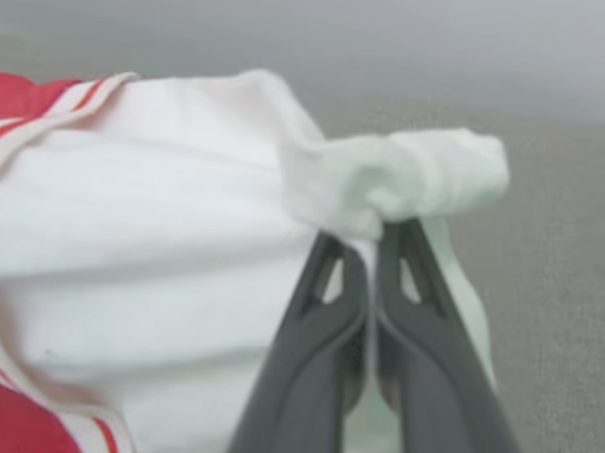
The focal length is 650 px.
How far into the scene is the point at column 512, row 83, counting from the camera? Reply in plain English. The point at column 512, row 83 sits 629 mm from the camera.
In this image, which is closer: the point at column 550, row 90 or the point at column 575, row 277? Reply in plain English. Looking at the point at column 550, row 90 and the point at column 575, row 277, what sits nearer the lens is the point at column 575, row 277.
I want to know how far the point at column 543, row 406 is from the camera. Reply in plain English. The depth of the point at column 543, row 406 is 329 mm.
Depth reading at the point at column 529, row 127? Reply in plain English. Looking through the camera, the point at column 529, row 127 is about 450 mm away.
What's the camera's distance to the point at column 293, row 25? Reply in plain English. The camera depth at the point at column 293, row 25 is 622 mm.
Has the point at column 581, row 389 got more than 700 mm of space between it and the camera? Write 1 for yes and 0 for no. 0
